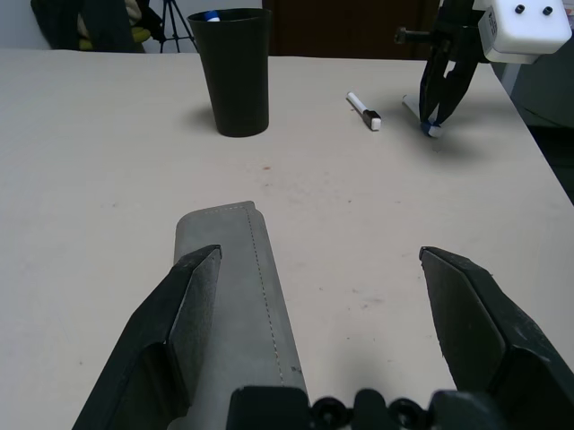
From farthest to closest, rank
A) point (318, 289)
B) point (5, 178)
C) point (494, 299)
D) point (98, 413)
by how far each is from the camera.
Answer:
point (5, 178) > point (318, 289) > point (494, 299) > point (98, 413)

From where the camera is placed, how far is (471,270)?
0.094 m

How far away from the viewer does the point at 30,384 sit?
0.557 ft

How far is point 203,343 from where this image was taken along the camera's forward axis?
97 millimetres

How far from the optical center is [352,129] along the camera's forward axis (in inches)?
15.26

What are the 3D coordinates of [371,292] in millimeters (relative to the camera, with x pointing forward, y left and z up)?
(206, -49, -44)

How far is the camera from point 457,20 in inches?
11.30

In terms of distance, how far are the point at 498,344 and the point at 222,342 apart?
4.40 inches

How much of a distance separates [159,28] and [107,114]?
1.602m

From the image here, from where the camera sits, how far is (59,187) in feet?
1.036

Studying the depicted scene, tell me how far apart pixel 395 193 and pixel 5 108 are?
550 mm

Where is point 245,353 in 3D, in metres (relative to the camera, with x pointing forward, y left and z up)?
(0.149, 0.018, -0.058)

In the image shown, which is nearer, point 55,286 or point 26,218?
point 55,286

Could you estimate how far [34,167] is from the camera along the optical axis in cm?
35.0

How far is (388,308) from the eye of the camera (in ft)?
0.643

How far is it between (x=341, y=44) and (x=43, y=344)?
205.3cm

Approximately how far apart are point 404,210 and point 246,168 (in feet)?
0.484

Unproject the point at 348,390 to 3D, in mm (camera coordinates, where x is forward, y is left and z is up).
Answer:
(161, -28, -80)

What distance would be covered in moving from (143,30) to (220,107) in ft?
5.254

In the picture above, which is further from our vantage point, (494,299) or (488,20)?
(488,20)

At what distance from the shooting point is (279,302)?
0.175m

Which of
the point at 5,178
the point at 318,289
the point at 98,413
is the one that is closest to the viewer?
the point at 98,413
